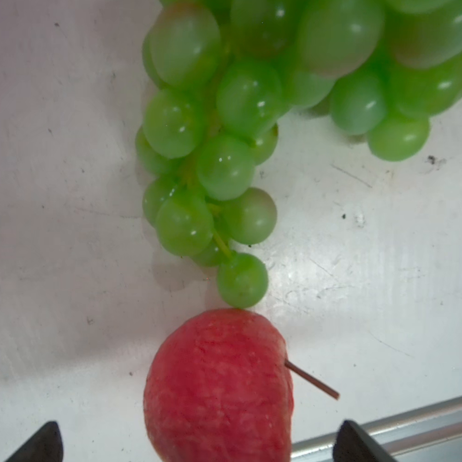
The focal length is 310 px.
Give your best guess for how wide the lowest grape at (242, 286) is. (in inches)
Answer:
0.7 inches or so.
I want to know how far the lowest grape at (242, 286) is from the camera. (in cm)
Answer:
10.8 centimeters.
